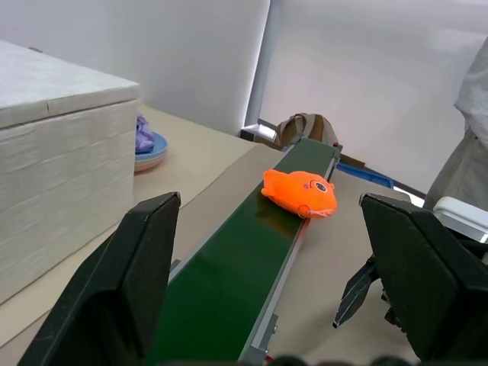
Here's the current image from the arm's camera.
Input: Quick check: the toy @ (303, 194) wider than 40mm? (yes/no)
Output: yes
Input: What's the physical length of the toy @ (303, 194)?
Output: 91mm
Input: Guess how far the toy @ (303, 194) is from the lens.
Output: 361mm
